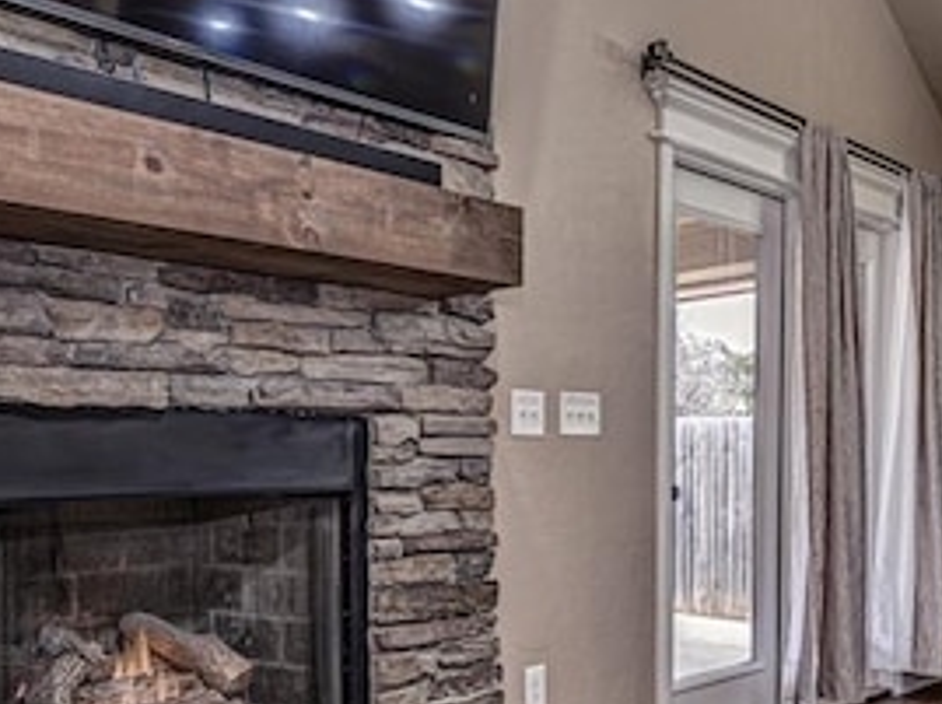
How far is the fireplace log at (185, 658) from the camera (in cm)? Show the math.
Opposite edges: (119, 623), (252, 677)
True size ≈ 33.4 cm
Size in the image = √((252 − 119)² + (677 − 623)²) = 144 px
Focal length ≈ 1040 px
Depth = focal length × true size / size in the image = 1040 × 33.4 / 144 = 241.2 cm
